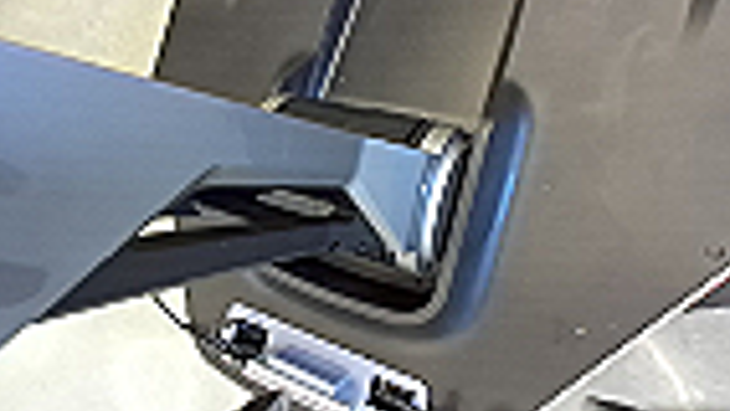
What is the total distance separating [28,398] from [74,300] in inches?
50.42

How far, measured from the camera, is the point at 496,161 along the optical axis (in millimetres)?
364

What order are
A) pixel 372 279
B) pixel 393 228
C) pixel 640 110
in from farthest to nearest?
pixel 372 279
pixel 640 110
pixel 393 228

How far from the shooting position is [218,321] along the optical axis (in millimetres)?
522

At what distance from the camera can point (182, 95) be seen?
151mm

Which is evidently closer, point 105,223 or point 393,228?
point 105,223

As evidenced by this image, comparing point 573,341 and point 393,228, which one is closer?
point 393,228

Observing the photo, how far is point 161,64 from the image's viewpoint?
566 mm

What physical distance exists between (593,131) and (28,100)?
36.4 cm

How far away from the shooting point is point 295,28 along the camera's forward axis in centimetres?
49.2

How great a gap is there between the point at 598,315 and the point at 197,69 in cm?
48.6

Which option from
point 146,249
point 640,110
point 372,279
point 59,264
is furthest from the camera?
point 372,279

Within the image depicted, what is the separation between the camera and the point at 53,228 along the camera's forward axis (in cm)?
12.2

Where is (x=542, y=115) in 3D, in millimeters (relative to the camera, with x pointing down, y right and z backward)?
(-74, 145, -376)

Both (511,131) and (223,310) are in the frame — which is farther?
(223,310)

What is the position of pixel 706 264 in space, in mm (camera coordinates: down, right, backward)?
(42, 243, -328)

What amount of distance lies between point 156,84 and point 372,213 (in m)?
0.172

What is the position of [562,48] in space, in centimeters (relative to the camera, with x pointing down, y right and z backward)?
(-12.9, 16.2, -37.7)

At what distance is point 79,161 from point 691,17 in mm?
414

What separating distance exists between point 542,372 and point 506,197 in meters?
0.139

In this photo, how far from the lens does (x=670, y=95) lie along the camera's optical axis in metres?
0.347

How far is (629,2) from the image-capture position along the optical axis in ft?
1.191

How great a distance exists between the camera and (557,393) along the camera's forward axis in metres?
0.355
